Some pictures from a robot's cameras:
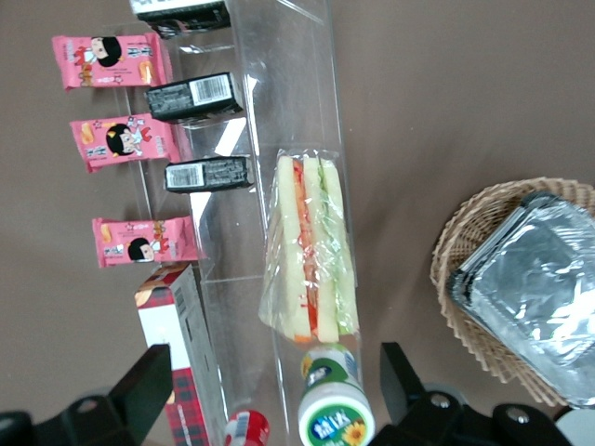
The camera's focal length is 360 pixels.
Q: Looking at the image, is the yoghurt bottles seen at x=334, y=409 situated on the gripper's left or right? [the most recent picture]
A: Right, as far as I can tell.
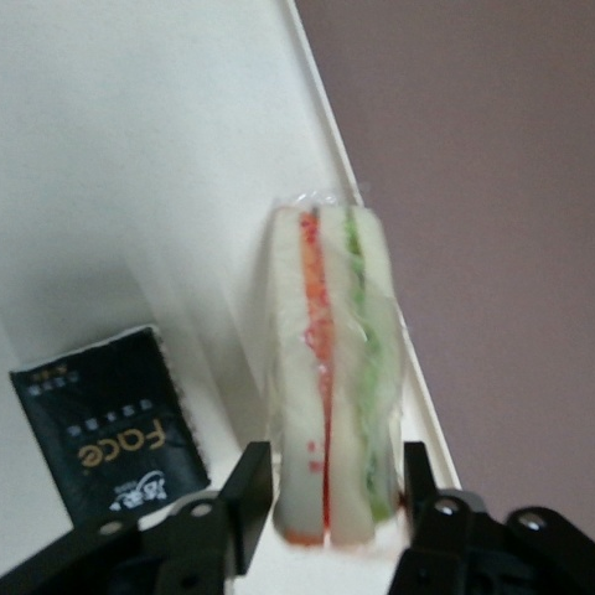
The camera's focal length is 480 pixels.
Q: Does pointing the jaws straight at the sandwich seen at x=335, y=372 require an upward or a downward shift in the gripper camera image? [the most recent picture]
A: Move the hand up.
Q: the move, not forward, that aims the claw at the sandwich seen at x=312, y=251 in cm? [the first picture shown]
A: Just 1.6 cm to the right and 2.3 cm up.
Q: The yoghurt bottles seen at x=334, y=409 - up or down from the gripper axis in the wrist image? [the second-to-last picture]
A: Down.
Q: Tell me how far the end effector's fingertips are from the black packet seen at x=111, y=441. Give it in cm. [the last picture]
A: Estimated at 10.1 cm.
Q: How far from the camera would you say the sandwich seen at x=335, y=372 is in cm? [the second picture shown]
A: 16.6 cm, roughly.
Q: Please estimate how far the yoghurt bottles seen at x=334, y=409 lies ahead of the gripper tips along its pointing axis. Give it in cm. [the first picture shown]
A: Roughly 8.8 cm.
